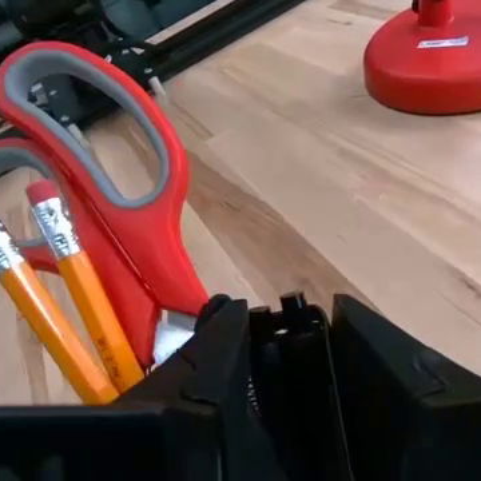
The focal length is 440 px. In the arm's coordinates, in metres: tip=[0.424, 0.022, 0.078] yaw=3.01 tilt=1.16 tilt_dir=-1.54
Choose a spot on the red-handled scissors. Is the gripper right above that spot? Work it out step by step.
Red-handled scissors: pixel (128, 227)
Going straight down, the gripper lands at: (291, 315)
Offset right in the image ≈ -0.041 m
Offset up in the image ≈ 0.027 m
Image right, in the arm's axes = (cos(yaw), sin(yaw)) = (cos(3.01), sin(3.01)) = (-0.991, 0.131)
Image up, in the arm's axes = (-sin(yaw), cos(yaw)) = (-0.131, -0.991)
Move = offset right × image right + offset up × image up = -0.041 × (-0.991, 0.131) + 0.027 × (-0.131, -0.991) = (0.037, -0.032) m
Target = tip + move = (0.424, 0.022) + (0.037, -0.032) = (0.461, -0.010) m
Distance to move = √(0.037² + (-0.032)²) = 0.049 m
Lined up (within 0.02 m)? 0.049 ≥ 0.02, so no
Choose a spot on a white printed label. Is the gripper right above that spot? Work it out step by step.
White printed label: pixel (446, 42)
Going straight down, the gripper lands at: (291, 315)
Offset right in the image ≈ 0.106 m
Offset up in the image ≈ 0.231 m
Image right, in the arm's axes = (cos(yaw), sin(yaw)) = (cos(3.01), sin(3.01)) = (-0.991, 0.131)
Image up, in the arm's axes = (-sin(yaw), cos(yaw)) = (-0.131, -0.991)
Move = offset right × image right + offset up × image up = 0.106 × (-0.991, 0.131) + 0.231 × (-0.131, -0.991) = (-0.135, -0.215) m
Target = tip + move = (0.424, 0.022) + (-0.135, -0.215) = (0.289, -0.193) m
Distance to move = √((-0.135)² + (-0.215)²) = 0.254 m
Lined up (within 0.02 m)? 0.254 ≥ 0.02, so no
